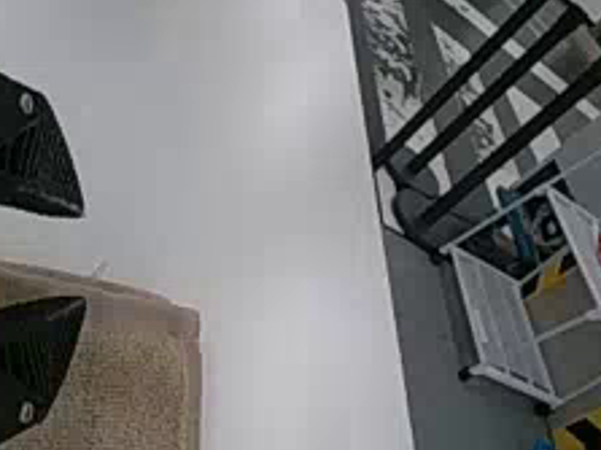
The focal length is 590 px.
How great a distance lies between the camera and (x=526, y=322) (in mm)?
2222

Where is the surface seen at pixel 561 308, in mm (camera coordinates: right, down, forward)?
(979, 315, 2205)

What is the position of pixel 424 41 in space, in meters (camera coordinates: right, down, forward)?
(0.842, -1.248, 4.083)

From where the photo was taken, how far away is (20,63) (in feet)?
1.193

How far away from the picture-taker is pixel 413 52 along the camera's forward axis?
3.764m

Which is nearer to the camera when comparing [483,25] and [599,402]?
[599,402]

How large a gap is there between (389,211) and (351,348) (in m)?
1.941

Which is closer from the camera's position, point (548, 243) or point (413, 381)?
point (413, 381)

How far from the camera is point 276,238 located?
15.90 inches

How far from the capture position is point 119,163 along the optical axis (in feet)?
1.184

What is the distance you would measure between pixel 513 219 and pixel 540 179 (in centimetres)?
21.4

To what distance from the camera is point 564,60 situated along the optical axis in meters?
7.198

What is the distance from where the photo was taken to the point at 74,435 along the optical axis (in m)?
0.220

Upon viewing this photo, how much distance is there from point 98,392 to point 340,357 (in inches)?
6.84

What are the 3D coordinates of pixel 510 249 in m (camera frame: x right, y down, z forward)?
(0.962, 0.114, 2.711)

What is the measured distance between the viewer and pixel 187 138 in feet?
1.367

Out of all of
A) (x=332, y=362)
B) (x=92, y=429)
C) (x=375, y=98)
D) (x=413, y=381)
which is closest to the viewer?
(x=92, y=429)

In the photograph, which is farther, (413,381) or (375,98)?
(375,98)

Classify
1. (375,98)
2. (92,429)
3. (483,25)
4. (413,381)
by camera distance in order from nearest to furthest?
1. (92,429)
2. (413,381)
3. (375,98)
4. (483,25)

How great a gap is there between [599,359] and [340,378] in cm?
192.9

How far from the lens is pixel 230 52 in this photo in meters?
0.531

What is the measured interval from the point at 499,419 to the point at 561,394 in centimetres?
29.0

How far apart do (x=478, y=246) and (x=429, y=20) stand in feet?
8.597
